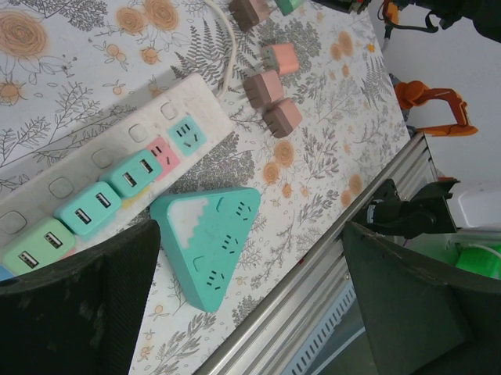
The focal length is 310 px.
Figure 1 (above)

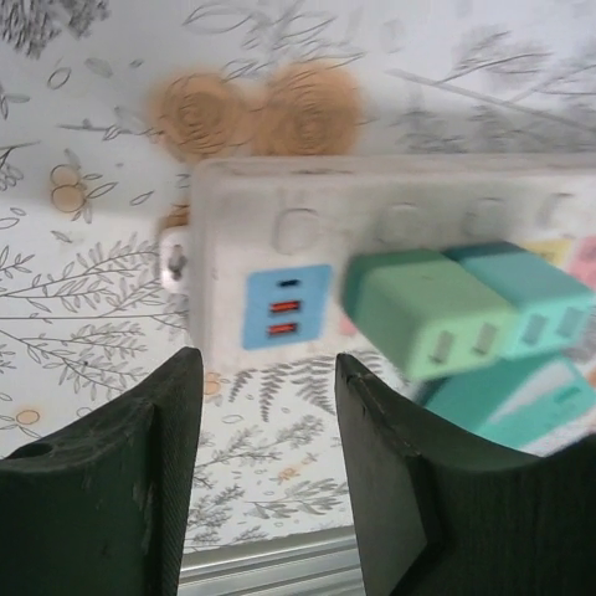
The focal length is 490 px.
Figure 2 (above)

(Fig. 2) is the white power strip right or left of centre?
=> right
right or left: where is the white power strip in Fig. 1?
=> left
